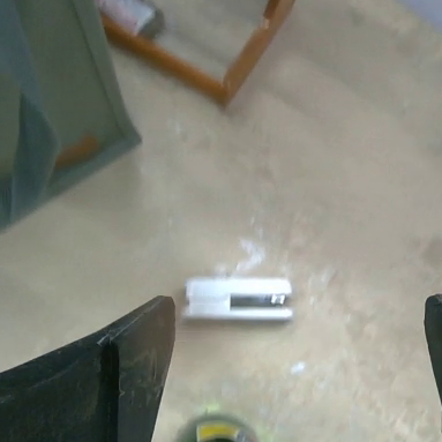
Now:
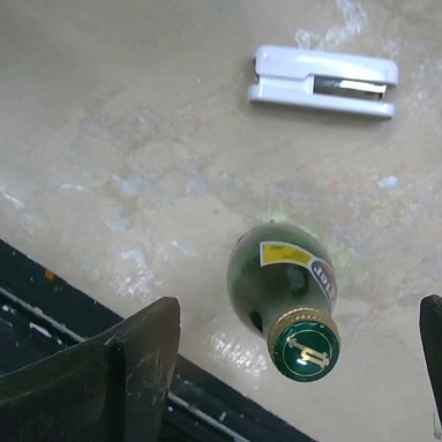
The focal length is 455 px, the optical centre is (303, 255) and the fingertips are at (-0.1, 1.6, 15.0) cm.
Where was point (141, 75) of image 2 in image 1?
[96, 308]
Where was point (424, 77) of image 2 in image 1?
[312, 287]
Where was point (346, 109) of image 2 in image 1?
[257, 316]
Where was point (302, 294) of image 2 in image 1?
out of view
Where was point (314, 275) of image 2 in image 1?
[239, 441]
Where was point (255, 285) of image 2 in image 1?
out of view
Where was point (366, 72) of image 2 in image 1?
[268, 288]
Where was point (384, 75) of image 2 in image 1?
[282, 289]
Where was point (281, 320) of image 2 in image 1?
out of view
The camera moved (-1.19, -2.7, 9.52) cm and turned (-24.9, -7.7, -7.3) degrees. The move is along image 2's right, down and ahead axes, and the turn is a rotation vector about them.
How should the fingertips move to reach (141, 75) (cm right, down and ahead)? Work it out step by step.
In image 1: (96, 308)
Lens distortion: small
Without the rotation = (96, 308) rotated by (24.9, 7.7, 7.3) degrees = (165, 84)
Shift in x = 165 - 141 = 24 px
Pixels from centre = 165 - 303 = -138 px
Depth = (focal length * move right - pixels from centre * move ahead) / shift = (455 * (-1.19) - (-138) * 9.52) / 24 = (-541.45 - (-1313.76)) / 24 = 772.31 / 24 = 32.2 cm
Right of the camera ~ -11.6 cm
Down from the camera ~ -12.9 cm
Offset = (right, down, depth) - fingertips = (-11.6, -12.9, 32.2) - (-0.1, 1.6, 15.0) = (-11.5, -14.5, 17.2) cm
Between the fingers? no
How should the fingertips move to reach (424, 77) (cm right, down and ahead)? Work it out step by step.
In image 1: (312, 287)
Lens distortion: small
Without the rotation = (312, 287) rotated by (24.9, 7.7, 7.3) degrees = (386, 86)
Shift in x = 386 - 424 = -38 px
Pixels from centre = 386 - 303 = 83 px
Depth = (focal length * move right - pixels from centre * move ahead) / shift = (455 * (-1.19) - 83 * 9.52) / (-38) = (-541.45 - 790.16) / (-38) = -1331.61 / (-38) = 35.0 cm
Right of the camera = (x - centre x) * depth / focal length = (424 - 303) * 35.0 / 455 = 9.3 cm
Down from the camera = (y - centre y) * depth / focal length = (77 - 255) * 35.0 / 455 = -13.7 cm
Offset = (right, down, depth) - fingertips = (9.3, -13.7, 35.0) - (-0.1, 1.6, 15.0) = (9.4, -15.3, 20.0) cm
Between the fingers? no
